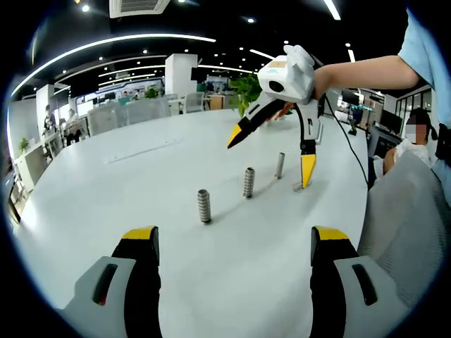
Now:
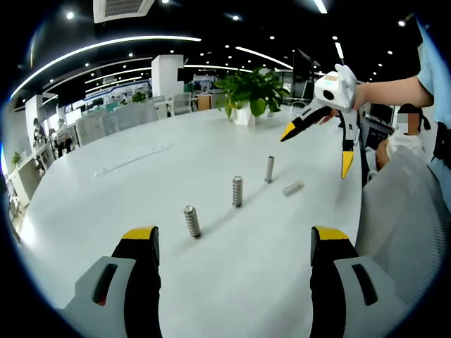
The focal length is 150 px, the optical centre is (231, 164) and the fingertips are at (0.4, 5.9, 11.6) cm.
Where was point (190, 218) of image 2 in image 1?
[203, 202]
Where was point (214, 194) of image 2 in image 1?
[225, 185]
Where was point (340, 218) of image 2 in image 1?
[345, 217]
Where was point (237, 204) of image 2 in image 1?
[247, 195]
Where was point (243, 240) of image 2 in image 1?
[252, 229]
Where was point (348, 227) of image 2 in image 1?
[353, 226]
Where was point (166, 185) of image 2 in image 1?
[177, 175]
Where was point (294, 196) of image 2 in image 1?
[302, 193]
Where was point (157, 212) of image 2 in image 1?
[166, 201]
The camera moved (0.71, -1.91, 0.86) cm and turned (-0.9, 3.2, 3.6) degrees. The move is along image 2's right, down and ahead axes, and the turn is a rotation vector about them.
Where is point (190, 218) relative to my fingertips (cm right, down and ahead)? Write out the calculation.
Same point in image 1: (203, 202)
Lens distortion: too large to triangulate
Depth ≈ 17.0 cm
Right of the camera ≈ -5.0 cm
Down from the camera ≈ 6.7 cm
From the fingertips = (right, down, depth) − fingertips = (-5.0, 6.7, 17.0) − (0.4, 5.9, 11.6) = (-5.4, 0.8, 5.4) cm
Would the fingertips close on that exact spot? no
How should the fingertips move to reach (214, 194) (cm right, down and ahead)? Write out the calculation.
Same point in image 1: (225, 185)
Lens distortion: small
Corrected for the turn = (225, 185) rotated by (0.9, -3.2, -3.6) degrees = (218, 183)
Parallax in y = 183 − 194 = -11 px
Pixels from centre = 183 − 164 = 19 px
Depth = (focal length × move down − pixels from centre × move ahead) / parallax = (150 × (-1.91) − 19 × 0.86) / (-11) = (-286.5 − 16.34) / (-11) = -302.84 / (-11) = 27.5 cm
Right of the camera ≈ -3.2 cm
Down from the camera ≈ 5.7 cm
From the fingertips = (right, down, depth) − fingertips = (-3.2, 5.7, 27.5) − (0.4, 5.9, 11.6) = (-3.6, -0.2, 15.9) cm
Would the fingertips close on that exact spot? no
